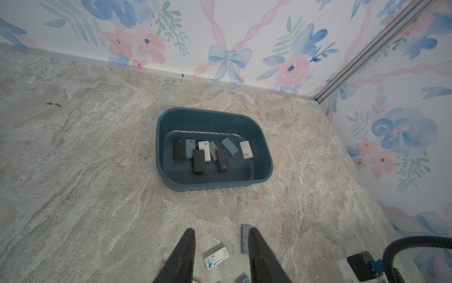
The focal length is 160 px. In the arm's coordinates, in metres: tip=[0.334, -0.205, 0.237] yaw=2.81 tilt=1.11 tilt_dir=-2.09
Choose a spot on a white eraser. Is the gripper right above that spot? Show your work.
White eraser: pixel (245, 147)
Spot straight below the gripper: (176, 251)
Offset right in the picture ~ 0.142 m
Offset up in the picture ~ 0.216 m
Picture right, in the arm's axes = (cos(yaw), sin(yaw)) = (cos(2.81), sin(2.81)) = (-0.946, 0.326)
Picture up, in the arm's axes = (-sin(yaw), cos(yaw)) = (-0.326, -0.946)
Move = offset right * picture right + offset up * picture up = 0.142 * (-0.946, 0.326) + 0.216 * (-0.326, -0.946) = (-0.205, -0.158) m
New position = tip + move = (0.334, -0.205) + (-0.205, -0.158) = (0.129, -0.363) m
Distance to move = sqrt((-0.205)**2 + (-0.158)**2) = 0.259 m
Lined up (within 0.02 m)? 0.259 >= 0.02, so no
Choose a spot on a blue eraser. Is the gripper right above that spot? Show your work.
Blue eraser: pixel (226, 143)
Spot straight below the gripper: (176, 251)
Offset right in the picture ~ 0.089 m
Offset up in the picture ~ 0.217 m
Picture right, in the arm's axes = (cos(yaw), sin(yaw)) = (cos(2.81), sin(2.81)) = (-0.946, 0.326)
Picture up, in the arm's axes = (-sin(yaw), cos(yaw)) = (-0.326, -0.946)
Move = offset right * picture right + offset up * picture up = 0.089 * (-0.946, 0.326) + 0.217 * (-0.326, -0.946) = (-0.155, -0.176) m
New position = tip + move = (0.334, -0.205) + (-0.155, -0.176) = (0.179, -0.381) m
Distance to move = sqrt((-0.155)**2 + (-0.176)**2) = 0.235 m
Lined up (within 0.02 m)? 0.235 >= 0.02, so no
